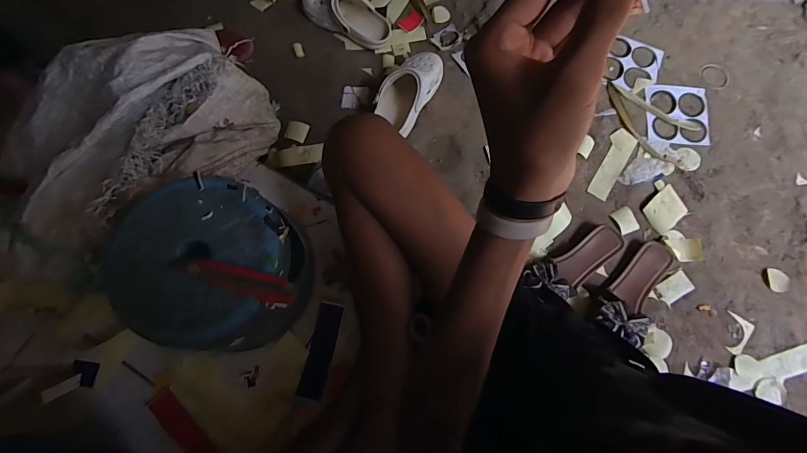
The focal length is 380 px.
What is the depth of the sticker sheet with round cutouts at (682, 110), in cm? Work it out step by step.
Endpoints: (646, 115), (709, 115)
Real span ≈ 13.8 cm
Span in pixels = 709 − 646 = 63 px
Depth = focal length × real span ÷ span in pixels = 380 × 13.8 ÷ 63 = 83.2 cm
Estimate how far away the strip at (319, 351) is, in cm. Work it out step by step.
Endpoints: (333, 303), (307, 400)
Real span ≈ 16.3 cm
Span in pixels = √((333 − 307)² + (400 − 303)²) = 100 px
Depth = focal length × real span ÷ span in pixels = 380 × 16.3 ÷ 100 = 61.9 cm
